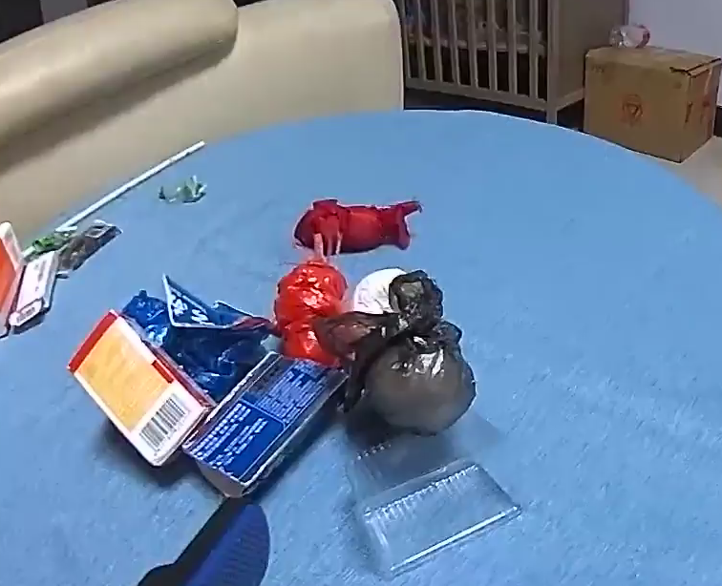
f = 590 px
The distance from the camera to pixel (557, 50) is 193.5 centimetres.
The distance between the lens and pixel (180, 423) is 31.4 centimetres.
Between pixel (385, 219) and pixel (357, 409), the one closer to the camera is pixel (357, 409).
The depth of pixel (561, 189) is 57.3 centimetres.
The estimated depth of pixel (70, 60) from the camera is 69.8 centimetres.
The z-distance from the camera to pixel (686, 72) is 181.2 centimetres.
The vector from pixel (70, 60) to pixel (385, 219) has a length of 53.8 centimetres.
